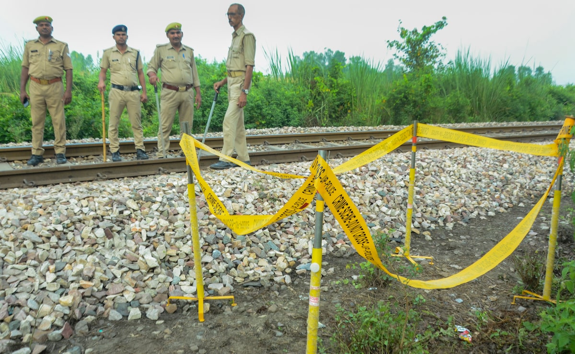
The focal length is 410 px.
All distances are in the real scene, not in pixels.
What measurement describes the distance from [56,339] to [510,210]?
5873 mm

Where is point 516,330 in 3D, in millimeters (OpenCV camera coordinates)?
(1709, 1141, 3023)

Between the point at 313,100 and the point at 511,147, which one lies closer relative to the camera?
the point at 511,147

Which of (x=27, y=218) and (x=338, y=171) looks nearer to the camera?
(x=338, y=171)

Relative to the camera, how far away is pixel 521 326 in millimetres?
3107

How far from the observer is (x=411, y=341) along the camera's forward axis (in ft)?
8.53

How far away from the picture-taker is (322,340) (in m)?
2.93

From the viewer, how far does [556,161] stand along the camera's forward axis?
7.97 metres

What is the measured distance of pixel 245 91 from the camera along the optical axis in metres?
6.25

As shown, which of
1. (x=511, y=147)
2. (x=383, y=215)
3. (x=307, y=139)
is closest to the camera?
(x=511, y=147)

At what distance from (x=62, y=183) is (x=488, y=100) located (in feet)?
51.3

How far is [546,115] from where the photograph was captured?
17.6m

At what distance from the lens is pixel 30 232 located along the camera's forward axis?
11.8 ft

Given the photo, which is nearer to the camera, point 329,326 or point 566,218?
point 329,326

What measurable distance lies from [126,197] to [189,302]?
4.99ft

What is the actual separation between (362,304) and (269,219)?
4.22 feet

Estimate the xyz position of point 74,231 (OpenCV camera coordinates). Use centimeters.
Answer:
(-197, 51, 374)

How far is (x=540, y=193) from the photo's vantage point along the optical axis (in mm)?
6742

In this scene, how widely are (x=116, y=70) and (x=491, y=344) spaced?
23.1ft

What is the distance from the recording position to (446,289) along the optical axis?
3.79m

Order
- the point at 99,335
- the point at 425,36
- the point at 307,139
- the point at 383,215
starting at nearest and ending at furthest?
the point at 99,335 < the point at 383,215 < the point at 307,139 < the point at 425,36

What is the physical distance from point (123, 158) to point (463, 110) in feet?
41.5

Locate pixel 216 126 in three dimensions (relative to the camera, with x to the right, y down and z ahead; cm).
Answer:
(-202, -142, 1151)
